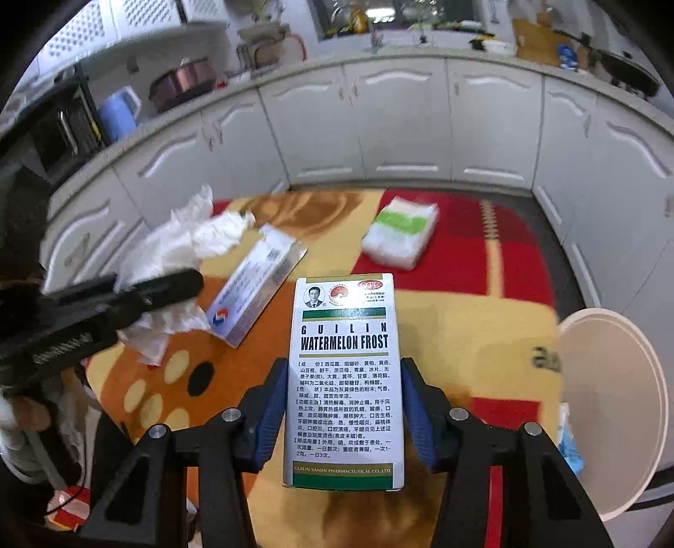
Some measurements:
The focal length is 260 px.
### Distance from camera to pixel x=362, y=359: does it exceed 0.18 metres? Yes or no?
no

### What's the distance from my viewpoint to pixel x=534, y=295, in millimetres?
about 179 millimetres

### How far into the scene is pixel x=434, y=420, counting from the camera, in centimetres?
about 7.3 centimetres

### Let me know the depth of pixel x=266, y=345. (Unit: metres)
about 0.208 metres

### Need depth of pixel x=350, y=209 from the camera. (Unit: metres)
about 0.304 metres

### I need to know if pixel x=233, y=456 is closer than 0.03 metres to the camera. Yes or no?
no

